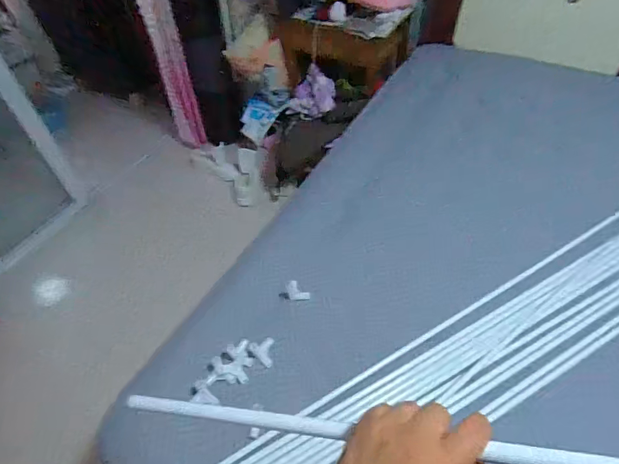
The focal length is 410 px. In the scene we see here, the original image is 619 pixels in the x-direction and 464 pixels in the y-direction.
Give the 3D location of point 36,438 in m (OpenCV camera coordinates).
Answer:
(-0.915, 0.692, 1.372)

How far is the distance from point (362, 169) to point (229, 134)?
0.996m

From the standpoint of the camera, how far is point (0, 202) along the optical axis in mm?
1882

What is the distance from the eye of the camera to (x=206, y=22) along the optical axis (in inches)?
78.48

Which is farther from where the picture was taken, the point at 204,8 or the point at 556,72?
the point at 204,8

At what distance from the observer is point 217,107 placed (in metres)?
2.188

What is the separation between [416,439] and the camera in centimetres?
29.7

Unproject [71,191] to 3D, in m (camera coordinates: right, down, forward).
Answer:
(-1.208, -0.205, 2.080)

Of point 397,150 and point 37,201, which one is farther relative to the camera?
point 37,201

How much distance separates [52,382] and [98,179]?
1011mm

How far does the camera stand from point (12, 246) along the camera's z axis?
1889 millimetres

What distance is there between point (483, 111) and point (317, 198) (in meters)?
0.758

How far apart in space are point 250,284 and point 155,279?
1252mm

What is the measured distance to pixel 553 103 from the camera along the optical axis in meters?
1.765

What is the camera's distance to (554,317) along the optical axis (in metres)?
1.008

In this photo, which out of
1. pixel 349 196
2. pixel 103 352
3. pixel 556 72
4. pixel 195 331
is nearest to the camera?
pixel 195 331

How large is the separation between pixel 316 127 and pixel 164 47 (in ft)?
2.776

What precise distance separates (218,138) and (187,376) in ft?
5.141

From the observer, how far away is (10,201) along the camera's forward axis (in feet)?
6.301

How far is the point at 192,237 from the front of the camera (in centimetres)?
212.8

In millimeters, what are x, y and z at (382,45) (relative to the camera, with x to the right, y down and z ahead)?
(332, -845, 1855)

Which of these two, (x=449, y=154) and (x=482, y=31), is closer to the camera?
(x=449, y=154)

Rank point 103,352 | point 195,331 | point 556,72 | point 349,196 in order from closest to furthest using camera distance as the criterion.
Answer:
point 195,331
point 349,196
point 556,72
point 103,352
